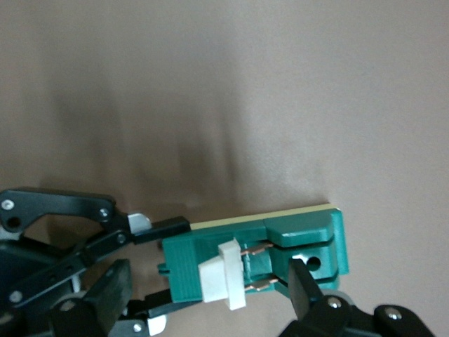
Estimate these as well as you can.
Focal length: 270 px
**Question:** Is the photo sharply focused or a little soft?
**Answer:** The photo is a little soft and lacks fine detail.

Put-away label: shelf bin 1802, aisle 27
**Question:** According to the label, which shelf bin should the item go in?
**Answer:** The item should go in shelf bin 1802.

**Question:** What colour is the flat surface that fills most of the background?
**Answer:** The background surface is a greyish beige.

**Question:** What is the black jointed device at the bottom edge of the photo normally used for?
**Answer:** Gripping and holding objects

